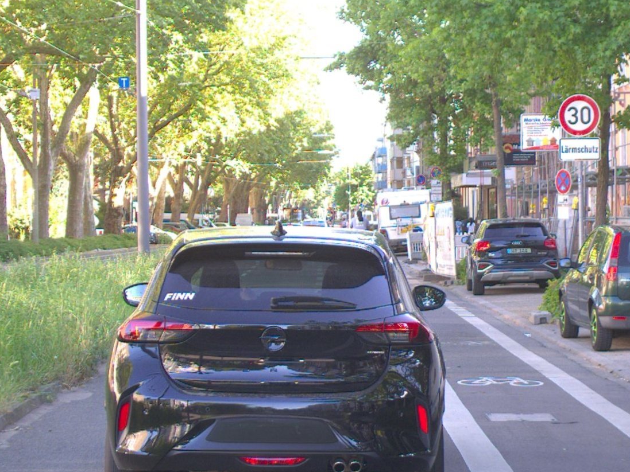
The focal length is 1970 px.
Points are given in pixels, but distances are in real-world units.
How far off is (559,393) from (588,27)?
414 inches

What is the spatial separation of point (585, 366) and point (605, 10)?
7706 mm

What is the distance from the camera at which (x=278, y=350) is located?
8.92 metres

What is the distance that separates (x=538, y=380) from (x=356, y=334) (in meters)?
10.4

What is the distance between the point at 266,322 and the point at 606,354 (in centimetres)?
1458

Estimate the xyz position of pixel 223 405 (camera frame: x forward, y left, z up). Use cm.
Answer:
(903, 42, -77)

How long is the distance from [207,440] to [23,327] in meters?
9.28

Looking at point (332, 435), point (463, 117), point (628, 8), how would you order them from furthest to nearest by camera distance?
point (463, 117), point (628, 8), point (332, 435)

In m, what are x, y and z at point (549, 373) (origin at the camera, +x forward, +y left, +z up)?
(20.06, -2.40, -1.39)

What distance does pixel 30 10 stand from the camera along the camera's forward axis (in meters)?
75.6

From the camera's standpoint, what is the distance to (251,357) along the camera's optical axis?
898 centimetres

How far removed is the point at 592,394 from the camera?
58.8ft

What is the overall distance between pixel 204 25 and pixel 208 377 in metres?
70.0

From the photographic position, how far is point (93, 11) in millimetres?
77287

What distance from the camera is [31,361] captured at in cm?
1590

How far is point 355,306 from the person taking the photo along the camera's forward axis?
9.26 meters

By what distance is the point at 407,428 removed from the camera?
9033 mm

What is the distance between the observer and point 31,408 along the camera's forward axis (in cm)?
1452

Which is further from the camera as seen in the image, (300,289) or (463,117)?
(463,117)

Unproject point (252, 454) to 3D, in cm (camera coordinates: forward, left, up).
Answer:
(896, 29, -99)

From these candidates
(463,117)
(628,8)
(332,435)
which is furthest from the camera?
(463,117)

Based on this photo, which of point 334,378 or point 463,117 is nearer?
point 334,378

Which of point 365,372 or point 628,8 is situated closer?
point 365,372
